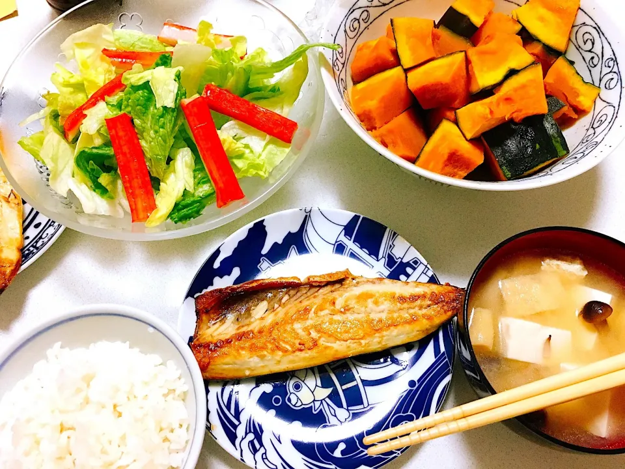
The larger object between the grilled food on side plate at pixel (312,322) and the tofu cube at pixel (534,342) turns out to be the grilled food on side plate.
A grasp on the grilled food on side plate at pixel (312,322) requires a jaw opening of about 47 millimeters.
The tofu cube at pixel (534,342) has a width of 21 millimeters.
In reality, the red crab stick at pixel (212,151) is 14 millimeters wide.
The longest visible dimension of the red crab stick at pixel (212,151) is 64 millimeters.
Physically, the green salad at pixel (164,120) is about 197 millimeters in length.
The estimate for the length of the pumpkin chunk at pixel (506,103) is 51 millimeters.
